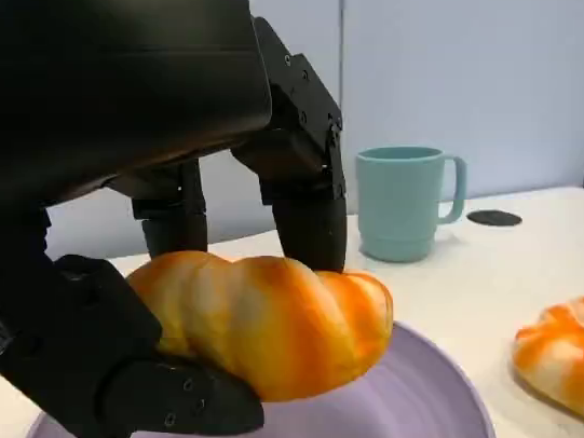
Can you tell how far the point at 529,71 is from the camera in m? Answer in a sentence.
The picture puts the point at 529,71 at a depth of 0.497 metres.

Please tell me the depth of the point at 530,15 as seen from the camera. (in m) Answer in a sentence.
The camera sees the point at 530,15 at a depth of 0.472 metres.

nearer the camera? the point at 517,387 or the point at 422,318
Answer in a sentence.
Of the point at 517,387 and the point at 422,318, nearest the camera position is the point at 517,387.

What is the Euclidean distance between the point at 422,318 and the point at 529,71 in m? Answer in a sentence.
The actual distance between the point at 422,318 and the point at 529,71 is close to 0.365 metres.

